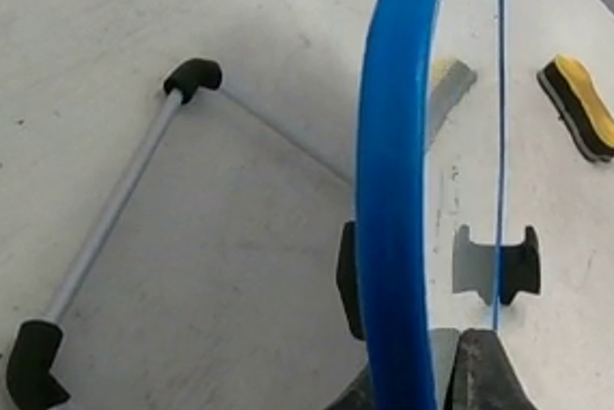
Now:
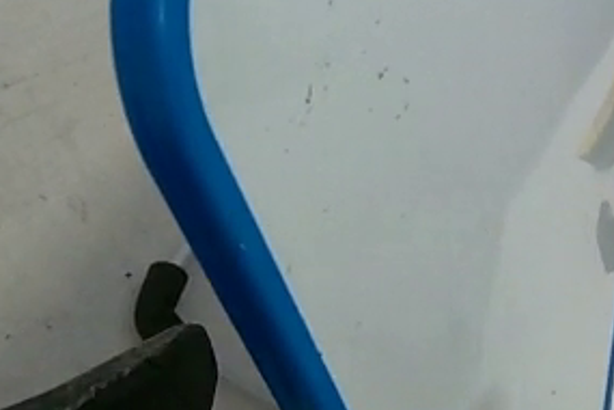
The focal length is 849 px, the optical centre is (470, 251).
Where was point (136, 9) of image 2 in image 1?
moved
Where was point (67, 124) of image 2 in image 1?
out of view
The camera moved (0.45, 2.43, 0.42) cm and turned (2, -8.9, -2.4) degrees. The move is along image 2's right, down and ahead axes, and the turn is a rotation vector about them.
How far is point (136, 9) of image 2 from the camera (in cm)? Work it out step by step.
Same point in image 1: it moved, so can't triangulate
Depth: about 7.4 cm
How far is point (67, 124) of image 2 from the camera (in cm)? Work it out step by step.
Same point in image 1: out of view, so can't triangulate
Depth: about 23.9 cm
